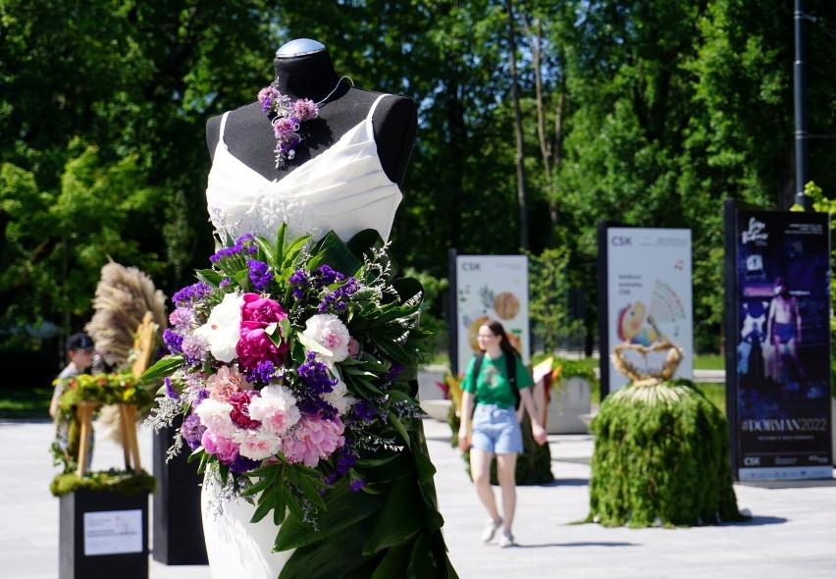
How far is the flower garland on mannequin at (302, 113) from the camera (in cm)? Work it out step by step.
Edges: (348, 77), (275, 167)
Actual size ≈ 34.5 cm
Apparent size = √((348 − 275)² + (167 − 77)²) = 116 px
Focal length ≈ 1180 px
Distance from the camera = focal length × actual size ÷ apparent size = 1180 × 34.5 ÷ 116 = 350.9 cm
